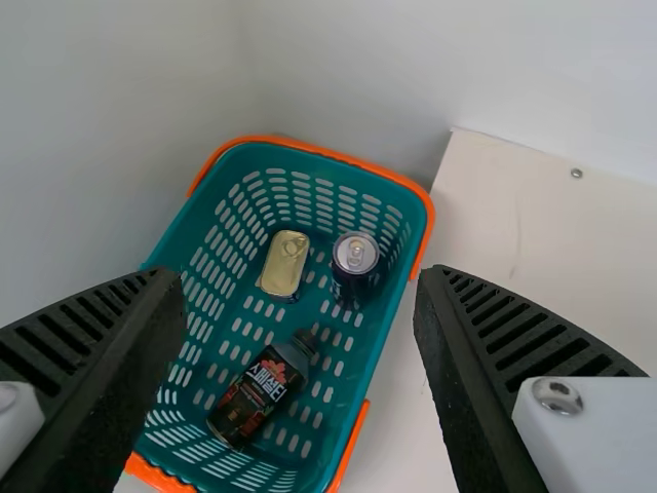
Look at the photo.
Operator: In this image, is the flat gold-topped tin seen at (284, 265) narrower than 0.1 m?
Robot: Yes.
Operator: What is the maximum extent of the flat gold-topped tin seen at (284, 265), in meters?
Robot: 0.102 m.
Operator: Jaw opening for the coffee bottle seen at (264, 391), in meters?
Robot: 0.060 m.
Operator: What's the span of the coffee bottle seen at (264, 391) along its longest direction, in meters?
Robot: 0.151 m.
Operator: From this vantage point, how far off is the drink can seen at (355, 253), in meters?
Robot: 0.470 m.
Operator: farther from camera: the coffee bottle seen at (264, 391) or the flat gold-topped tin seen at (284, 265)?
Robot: The flat gold-topped tin.
